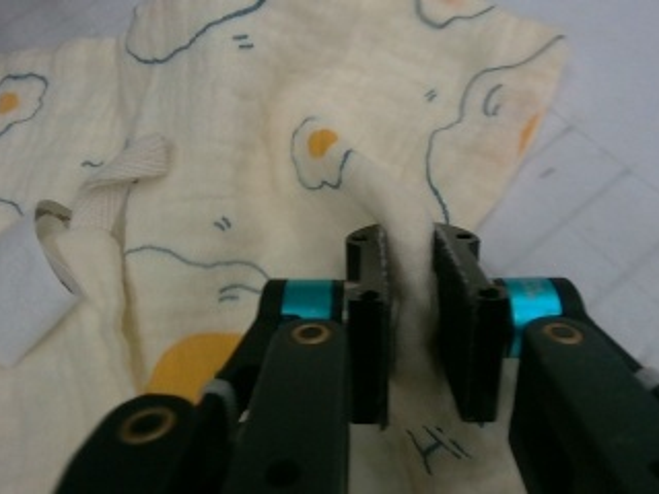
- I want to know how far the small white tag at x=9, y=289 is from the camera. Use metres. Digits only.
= 0.113
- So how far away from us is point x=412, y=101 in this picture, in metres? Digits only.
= 0.129
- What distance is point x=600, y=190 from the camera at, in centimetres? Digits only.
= 11.3
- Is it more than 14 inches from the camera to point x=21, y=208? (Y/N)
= N
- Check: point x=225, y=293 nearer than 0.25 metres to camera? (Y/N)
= Y
